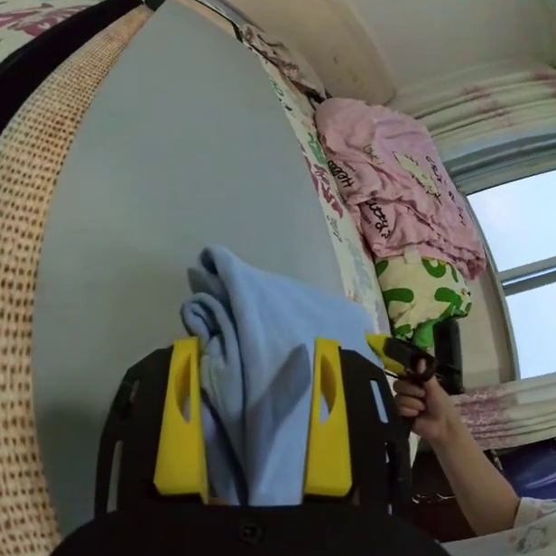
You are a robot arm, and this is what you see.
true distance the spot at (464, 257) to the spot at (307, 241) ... 961 millimetres
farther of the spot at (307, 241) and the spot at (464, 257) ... the spot at (464, 257)
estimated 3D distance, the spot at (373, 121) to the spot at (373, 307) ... 839 millimetres
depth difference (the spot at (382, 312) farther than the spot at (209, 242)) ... 533 millimetres
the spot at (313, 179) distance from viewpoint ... 626 millimetres
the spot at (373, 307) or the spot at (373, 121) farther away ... the spot at (373, 121)
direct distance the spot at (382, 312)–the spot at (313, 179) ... 448 millimetres
